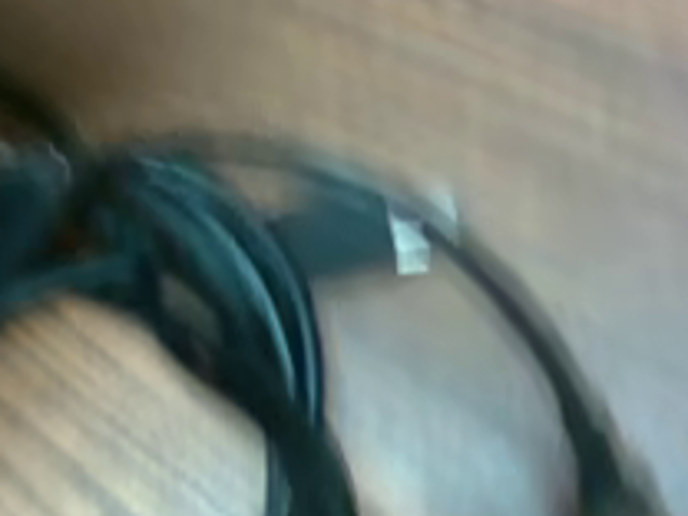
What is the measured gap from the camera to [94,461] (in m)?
0.205

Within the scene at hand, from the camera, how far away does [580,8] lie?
229 mm

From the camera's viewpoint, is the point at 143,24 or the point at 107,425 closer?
the point at 107,425

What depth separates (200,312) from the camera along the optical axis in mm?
213

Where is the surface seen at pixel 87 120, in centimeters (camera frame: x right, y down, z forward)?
(-5.5, -3.0, 22.9)

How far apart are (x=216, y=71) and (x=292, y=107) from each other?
0.019 metres

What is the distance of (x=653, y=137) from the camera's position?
0.722 ft

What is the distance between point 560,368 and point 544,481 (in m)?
0.021

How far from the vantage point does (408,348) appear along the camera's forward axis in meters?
0.210

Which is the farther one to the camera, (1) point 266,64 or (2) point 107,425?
(1) point 266,64

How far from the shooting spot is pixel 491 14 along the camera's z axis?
0.756 feet

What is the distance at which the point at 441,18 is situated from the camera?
0.757ft

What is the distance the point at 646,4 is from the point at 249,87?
7.6 cm

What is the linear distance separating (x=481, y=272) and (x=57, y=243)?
0.083 m

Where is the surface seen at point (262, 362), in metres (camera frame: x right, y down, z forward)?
(-0.016, 0.020, 0.208)

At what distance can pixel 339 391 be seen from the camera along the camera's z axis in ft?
0.681

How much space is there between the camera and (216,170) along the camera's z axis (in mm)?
223

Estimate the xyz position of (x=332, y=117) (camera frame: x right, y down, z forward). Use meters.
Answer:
(-0.003, -0.028, 0.226)
